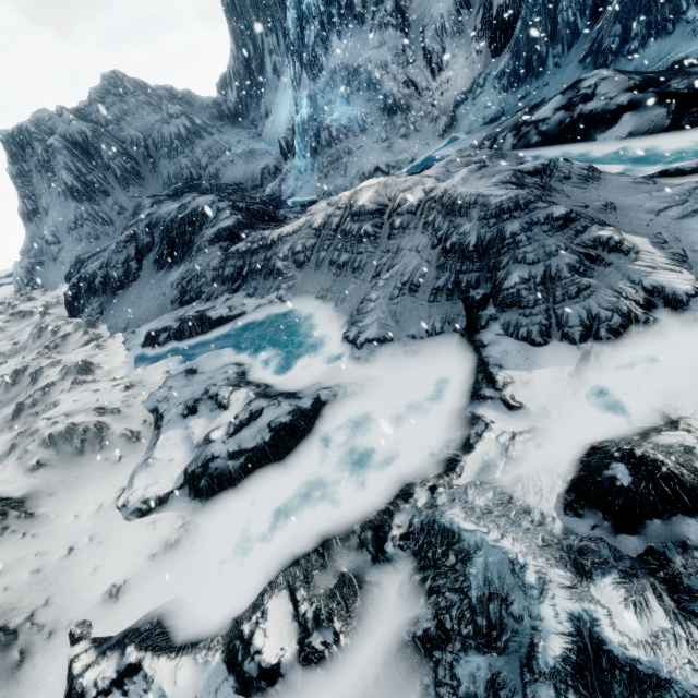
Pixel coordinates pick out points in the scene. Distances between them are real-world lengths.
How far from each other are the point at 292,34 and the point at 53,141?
779 inches

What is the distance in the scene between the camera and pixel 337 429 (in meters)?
5.82

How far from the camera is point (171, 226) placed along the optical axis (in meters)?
16.0

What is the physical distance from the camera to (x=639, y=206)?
6406mm

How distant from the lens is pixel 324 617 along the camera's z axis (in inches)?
139

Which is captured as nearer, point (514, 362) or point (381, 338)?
point (514, 362)

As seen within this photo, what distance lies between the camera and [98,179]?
2742cm

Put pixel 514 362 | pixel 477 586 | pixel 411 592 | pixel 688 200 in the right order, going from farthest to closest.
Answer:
pixel 688 200 > pixel 514 362 > pixel 411 592 > pixel 477 586

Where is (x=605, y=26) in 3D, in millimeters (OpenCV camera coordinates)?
(9314, -11687, 12656)

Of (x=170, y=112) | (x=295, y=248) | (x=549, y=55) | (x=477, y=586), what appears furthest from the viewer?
(x=170, y=112)

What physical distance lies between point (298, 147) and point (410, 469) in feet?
67.4

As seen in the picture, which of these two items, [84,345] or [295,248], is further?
[84,345]

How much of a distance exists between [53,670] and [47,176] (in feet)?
120

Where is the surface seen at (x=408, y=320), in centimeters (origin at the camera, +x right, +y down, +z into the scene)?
(115, -56, 677)

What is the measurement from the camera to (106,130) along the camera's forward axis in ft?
95.6

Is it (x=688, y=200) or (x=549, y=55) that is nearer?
(x=688, y=200)

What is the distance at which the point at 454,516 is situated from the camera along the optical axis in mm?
3500

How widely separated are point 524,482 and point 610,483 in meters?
0.87

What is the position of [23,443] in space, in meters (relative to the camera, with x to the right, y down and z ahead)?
(-7.02, 2.03, 7.52)

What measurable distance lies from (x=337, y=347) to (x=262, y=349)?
2447mm

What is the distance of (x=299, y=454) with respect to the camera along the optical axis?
557cm

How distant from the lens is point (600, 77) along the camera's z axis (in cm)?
1059

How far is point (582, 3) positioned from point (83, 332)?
2320 cm
